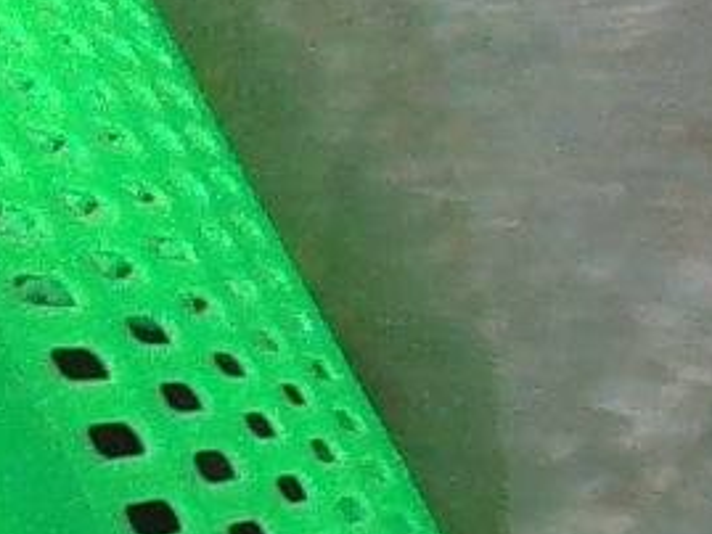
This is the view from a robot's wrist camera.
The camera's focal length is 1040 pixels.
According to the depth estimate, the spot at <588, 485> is 13cm from the camera.
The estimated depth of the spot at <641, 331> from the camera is 12cm.
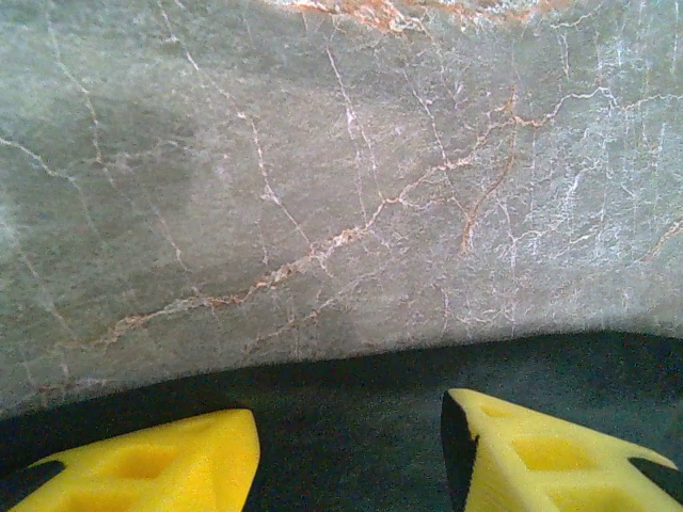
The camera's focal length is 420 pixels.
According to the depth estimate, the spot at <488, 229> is 12cm from the camera.
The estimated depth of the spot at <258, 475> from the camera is 10cm.
